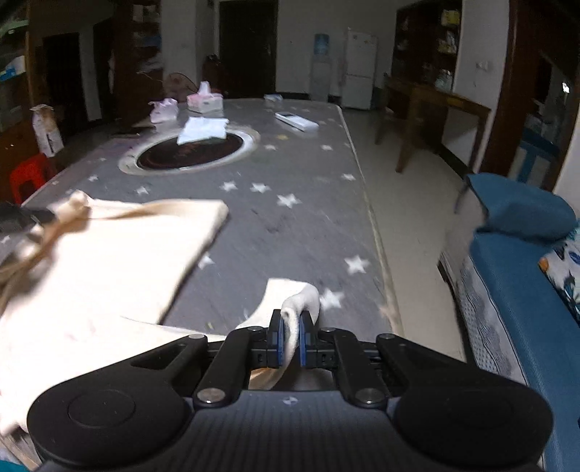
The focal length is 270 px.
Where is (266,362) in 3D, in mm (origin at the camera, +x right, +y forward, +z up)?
(-8, 92, -41)

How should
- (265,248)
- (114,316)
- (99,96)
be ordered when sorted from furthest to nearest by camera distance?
1. (99,96)
2. (265,248)
3. (114,316)

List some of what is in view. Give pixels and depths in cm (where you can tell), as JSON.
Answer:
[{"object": "cream shirt", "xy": [108, 261], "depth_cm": 24.3}, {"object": "blue sofa", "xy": [521, 275]}, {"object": "remote", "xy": [295, 121], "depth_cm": 63.2}]

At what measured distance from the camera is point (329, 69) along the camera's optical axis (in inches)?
151.66

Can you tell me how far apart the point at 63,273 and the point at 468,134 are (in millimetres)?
2857

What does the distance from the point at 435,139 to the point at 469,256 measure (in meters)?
2.39

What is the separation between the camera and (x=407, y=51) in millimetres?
3064

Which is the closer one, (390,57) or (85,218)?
(85,218)

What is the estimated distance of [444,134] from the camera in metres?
2.41

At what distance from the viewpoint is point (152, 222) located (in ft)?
0.96

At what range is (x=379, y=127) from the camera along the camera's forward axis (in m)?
2.62

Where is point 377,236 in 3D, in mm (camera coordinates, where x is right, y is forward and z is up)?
(103, 305, 17)

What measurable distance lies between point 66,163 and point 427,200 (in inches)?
117.39

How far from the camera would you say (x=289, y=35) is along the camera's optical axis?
11.629 feet

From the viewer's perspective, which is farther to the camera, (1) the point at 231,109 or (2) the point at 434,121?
(2) the point at 434,121

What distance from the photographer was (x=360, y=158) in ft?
7.39

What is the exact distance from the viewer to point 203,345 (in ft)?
0.28

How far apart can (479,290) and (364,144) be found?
86.68 inches
